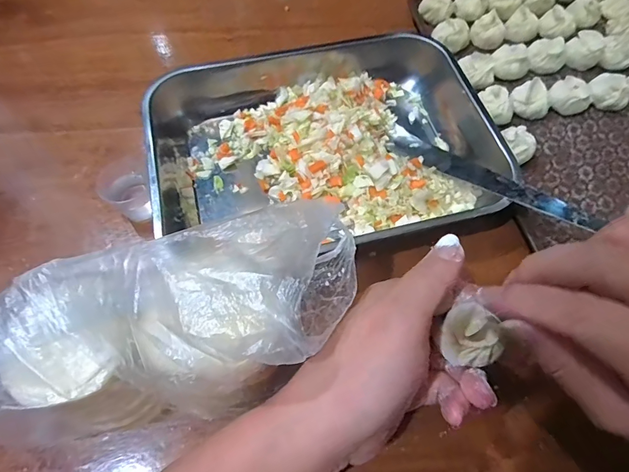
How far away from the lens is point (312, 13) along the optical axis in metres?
0.42

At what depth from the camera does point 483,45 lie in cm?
37.9

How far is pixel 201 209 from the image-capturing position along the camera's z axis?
0.973 ft

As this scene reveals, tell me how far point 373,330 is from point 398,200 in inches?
5.65

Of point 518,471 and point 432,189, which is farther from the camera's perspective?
point 432,189

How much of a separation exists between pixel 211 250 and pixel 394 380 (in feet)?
0.30

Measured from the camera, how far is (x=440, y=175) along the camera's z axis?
295 mm

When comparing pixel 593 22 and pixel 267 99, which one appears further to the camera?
pixel 593 22

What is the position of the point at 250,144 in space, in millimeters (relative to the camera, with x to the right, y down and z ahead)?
(-54, -76, 326)

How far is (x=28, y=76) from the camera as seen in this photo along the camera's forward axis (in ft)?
1.24

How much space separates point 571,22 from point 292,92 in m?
0.28

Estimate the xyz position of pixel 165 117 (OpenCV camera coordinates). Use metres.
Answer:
(-0.122, -0.097, 0.317)

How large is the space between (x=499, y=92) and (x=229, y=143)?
0.757 ft

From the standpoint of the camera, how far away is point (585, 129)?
0.34 metres

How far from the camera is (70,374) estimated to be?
188 millimetres

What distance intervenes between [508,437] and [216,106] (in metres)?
0.33

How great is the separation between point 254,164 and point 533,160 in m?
0.23

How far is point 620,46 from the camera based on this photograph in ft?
1.15

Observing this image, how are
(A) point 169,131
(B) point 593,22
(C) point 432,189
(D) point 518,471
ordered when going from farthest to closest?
(B) point 593,22, (A) point 169,131, (C) point 432,189, (D) point 518,471

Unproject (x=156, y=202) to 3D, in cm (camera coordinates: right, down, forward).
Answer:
(-10.5, -2.2, 25.8)

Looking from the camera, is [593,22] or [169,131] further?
[593,22]

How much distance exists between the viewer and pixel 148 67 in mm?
389

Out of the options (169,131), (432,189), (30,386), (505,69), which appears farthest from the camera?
(505,69)
